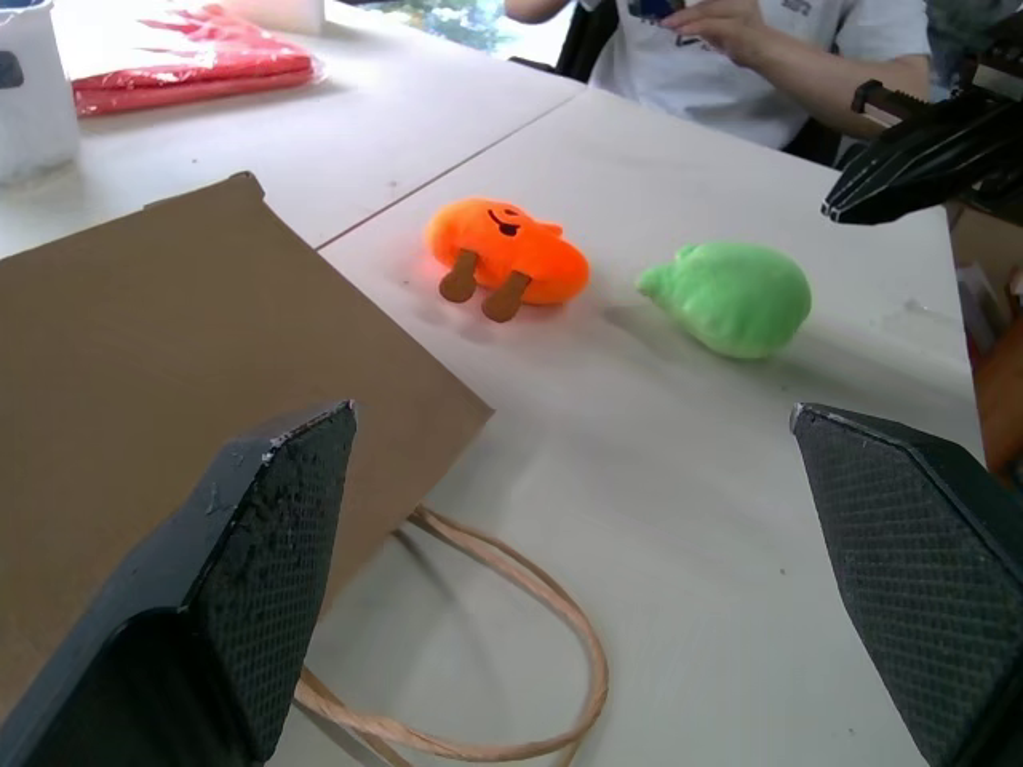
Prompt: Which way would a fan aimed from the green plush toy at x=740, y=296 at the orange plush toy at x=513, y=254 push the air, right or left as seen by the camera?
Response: left

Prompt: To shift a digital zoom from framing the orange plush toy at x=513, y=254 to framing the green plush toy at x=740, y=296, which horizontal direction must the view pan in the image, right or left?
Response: right

